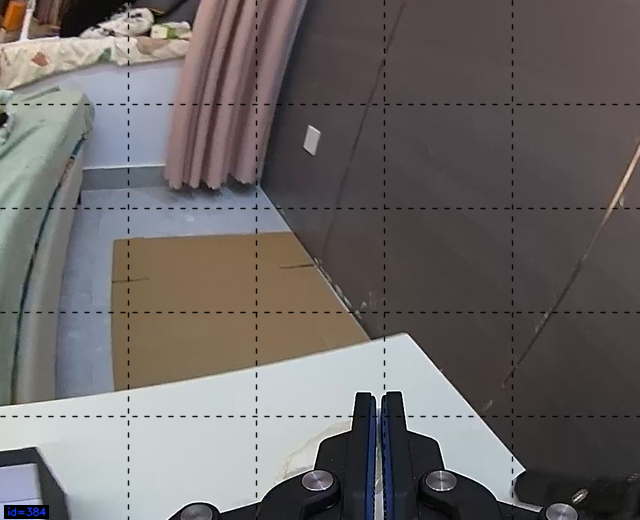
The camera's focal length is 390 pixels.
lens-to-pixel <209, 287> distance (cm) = 111.0
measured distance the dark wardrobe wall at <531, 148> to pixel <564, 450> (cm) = 55.7
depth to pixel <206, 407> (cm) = 27.4
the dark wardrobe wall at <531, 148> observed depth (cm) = 60.8
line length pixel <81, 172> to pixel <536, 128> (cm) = 147.6
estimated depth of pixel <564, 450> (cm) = 53.2
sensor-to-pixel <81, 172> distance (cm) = 127.4
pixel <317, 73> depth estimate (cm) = 131.1
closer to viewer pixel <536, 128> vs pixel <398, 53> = pixel <536, 128>
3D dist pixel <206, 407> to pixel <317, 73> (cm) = 130.7
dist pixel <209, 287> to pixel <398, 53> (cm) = 83.9
